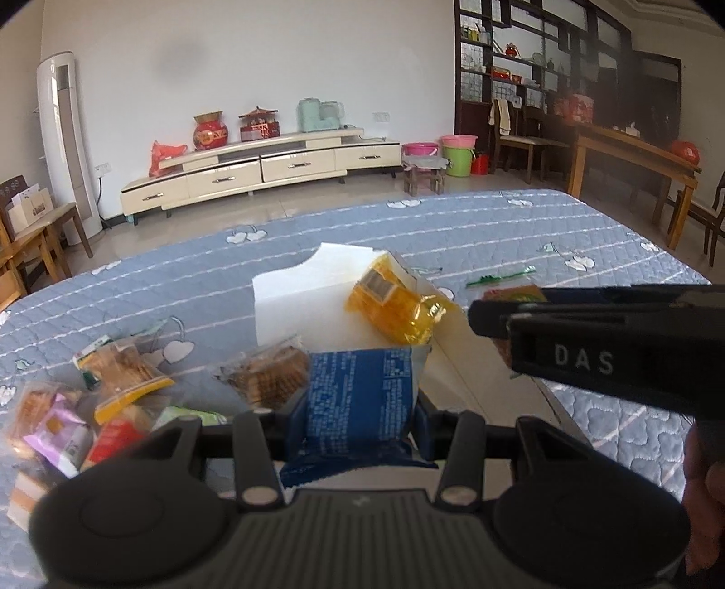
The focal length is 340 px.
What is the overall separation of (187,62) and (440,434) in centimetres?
293.6

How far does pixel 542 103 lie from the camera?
9.176 feet

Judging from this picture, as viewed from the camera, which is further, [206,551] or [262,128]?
[262,128]

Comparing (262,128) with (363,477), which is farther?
(262,128)

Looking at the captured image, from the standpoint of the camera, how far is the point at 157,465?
6.3 centimetres

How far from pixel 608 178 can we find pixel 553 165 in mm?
641

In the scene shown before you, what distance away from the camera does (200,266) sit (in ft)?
1.440

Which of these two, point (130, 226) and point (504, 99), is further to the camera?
point (504, 99)

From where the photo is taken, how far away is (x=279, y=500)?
0.059 m

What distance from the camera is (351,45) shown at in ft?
6.811

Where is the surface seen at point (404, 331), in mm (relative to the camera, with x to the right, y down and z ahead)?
(34, 9, 280)

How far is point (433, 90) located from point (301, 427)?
322.3 centimetres

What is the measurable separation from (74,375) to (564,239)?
73.2 centimetres

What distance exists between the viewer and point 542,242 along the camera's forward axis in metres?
0.493

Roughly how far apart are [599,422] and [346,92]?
9.408 ft

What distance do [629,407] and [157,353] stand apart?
44.5 centimetres

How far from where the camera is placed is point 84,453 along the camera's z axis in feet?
0.614

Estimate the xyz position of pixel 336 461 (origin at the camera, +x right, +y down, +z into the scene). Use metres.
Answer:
(-0.010, 0.051, 0.116)

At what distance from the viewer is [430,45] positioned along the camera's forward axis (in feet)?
7.284

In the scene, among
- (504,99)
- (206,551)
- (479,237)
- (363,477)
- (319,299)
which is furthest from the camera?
(504,99)

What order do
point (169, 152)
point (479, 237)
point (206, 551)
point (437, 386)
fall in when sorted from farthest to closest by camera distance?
point (169, 152), point (479, 237), point (437, 386), point (206, 551)

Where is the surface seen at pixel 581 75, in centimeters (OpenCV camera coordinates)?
(249.9, -281.2, 250.2)

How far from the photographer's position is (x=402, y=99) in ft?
8.104
